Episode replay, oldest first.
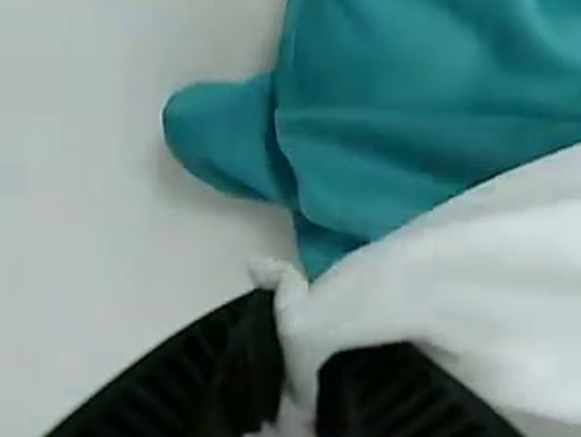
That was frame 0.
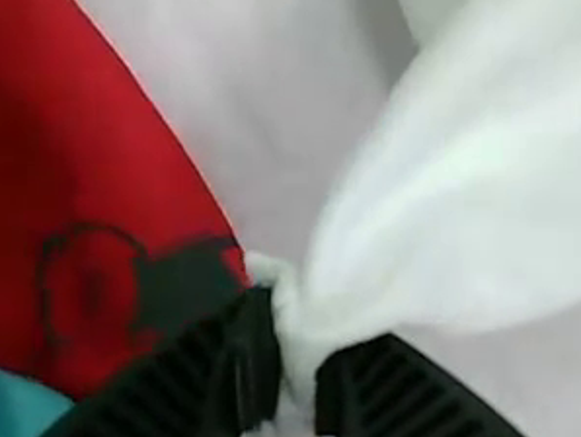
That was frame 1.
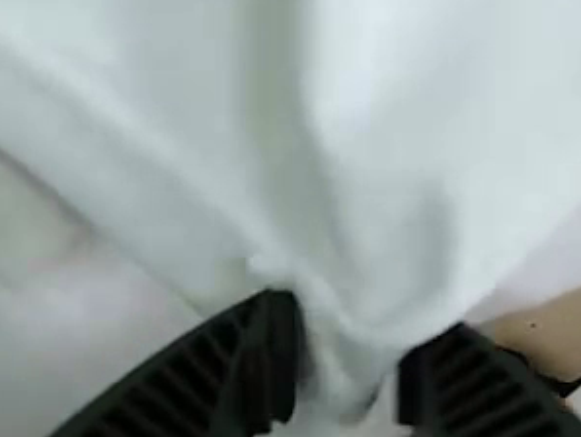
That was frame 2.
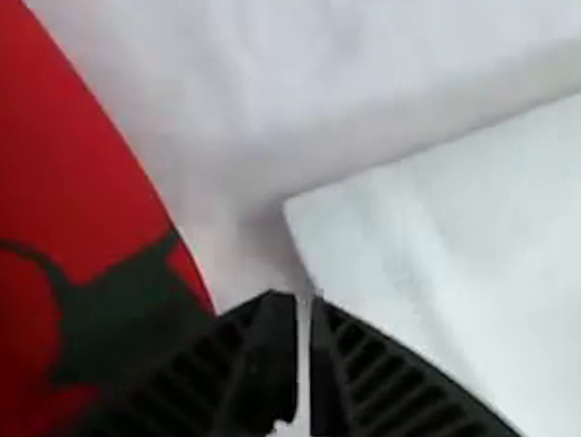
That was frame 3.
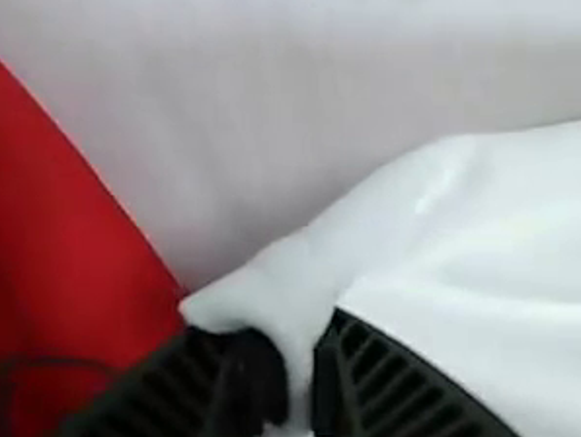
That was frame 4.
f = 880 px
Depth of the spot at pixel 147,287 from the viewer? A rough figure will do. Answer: about 167 millimetres
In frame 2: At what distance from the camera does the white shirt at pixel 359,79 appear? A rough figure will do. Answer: about 133 millimetres
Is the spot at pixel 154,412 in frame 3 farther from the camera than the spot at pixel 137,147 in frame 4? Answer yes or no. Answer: no
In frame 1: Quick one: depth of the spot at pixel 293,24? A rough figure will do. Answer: about 179 millimetres
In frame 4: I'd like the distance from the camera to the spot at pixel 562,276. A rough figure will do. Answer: about 149 millimetres
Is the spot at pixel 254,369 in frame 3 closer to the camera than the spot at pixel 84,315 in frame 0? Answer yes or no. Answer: yes
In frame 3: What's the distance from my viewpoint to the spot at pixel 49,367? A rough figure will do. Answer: about 140 millimetres
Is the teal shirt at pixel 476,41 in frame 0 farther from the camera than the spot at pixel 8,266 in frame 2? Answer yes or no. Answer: yes
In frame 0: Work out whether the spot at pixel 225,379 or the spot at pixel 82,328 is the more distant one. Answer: the spot at pixel 82,328
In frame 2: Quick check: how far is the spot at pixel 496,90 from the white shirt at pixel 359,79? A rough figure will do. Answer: about 25 millimetres
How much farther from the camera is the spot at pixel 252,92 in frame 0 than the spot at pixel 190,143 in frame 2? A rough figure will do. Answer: 148 millimetres
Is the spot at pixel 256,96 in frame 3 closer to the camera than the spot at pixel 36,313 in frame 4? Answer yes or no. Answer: yes
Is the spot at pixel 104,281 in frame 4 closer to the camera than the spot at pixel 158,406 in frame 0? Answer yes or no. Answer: no
